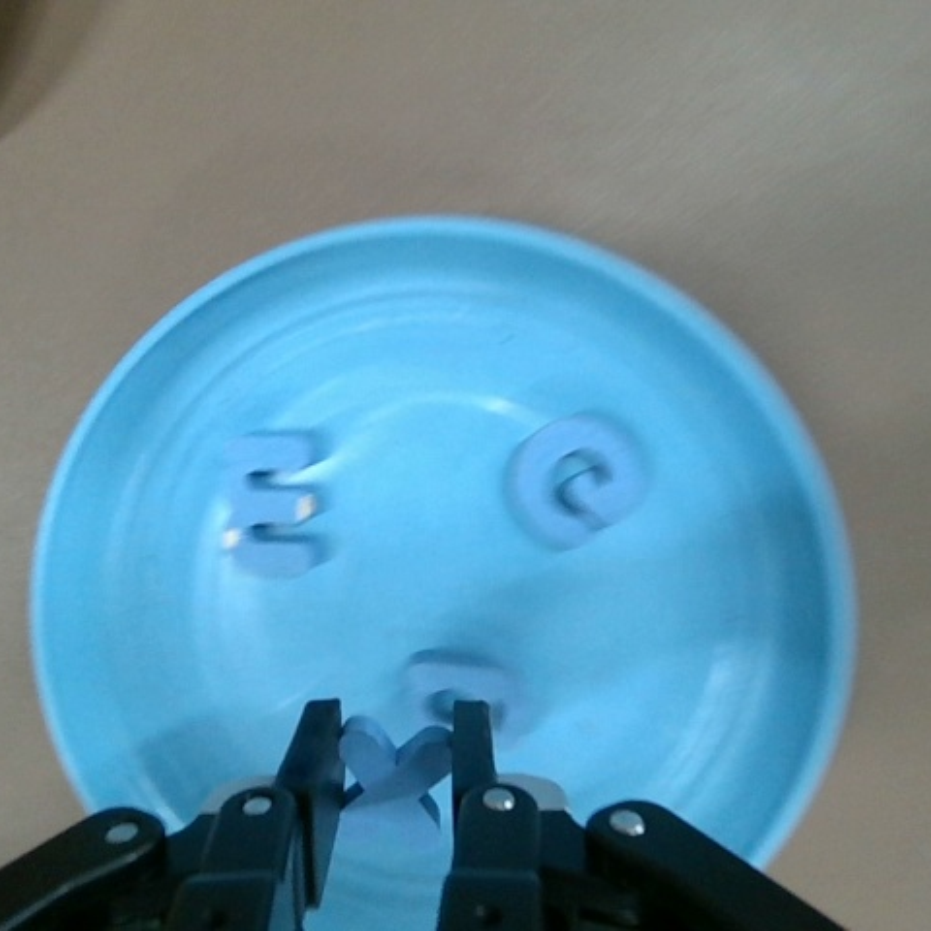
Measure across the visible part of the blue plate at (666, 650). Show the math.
Physical span ≈ 19.2 cm
Edges: (48, 506), (847, 556)
Span in pixels = sqrt((847 - 48)^2 + (556 - 506)^2) = 801 px
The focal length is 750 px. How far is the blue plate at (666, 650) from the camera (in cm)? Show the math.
Distance = focal length * physical span / span in pixels = 750 * 19.2 / 801 = 18.0 cm
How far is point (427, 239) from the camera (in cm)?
17.3
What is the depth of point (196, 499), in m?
0.200
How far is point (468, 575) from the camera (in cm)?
20.1
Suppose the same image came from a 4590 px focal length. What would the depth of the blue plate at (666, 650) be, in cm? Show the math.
Distance = focal length * physical span / span in pixels = 4590 * 19.2 / 801 = 110.0 cm
